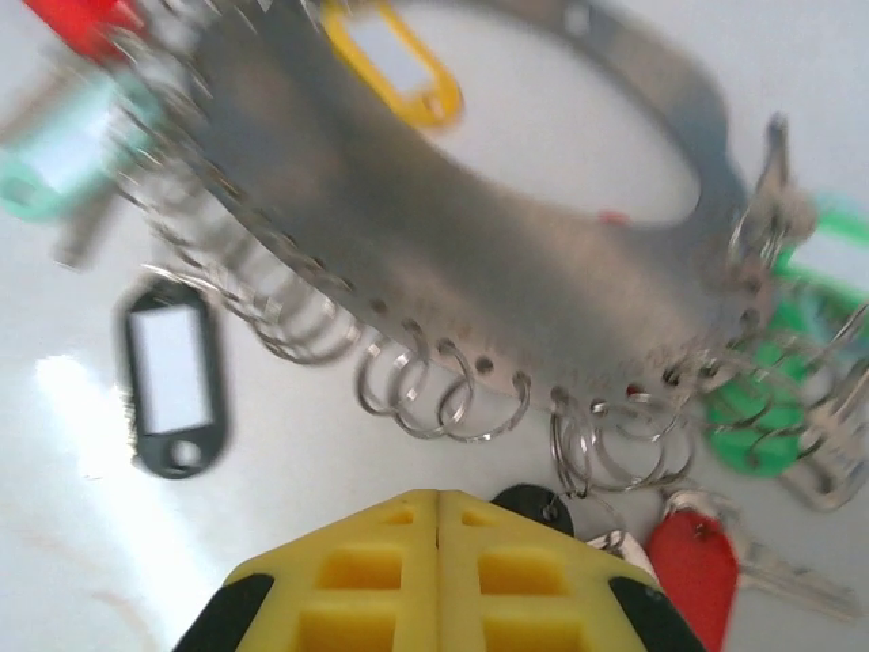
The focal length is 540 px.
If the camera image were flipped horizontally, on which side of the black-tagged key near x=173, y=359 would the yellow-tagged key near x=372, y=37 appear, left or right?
Left
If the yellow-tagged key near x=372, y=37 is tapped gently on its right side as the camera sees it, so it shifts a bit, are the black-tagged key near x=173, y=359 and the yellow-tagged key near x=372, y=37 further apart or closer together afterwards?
Closer together
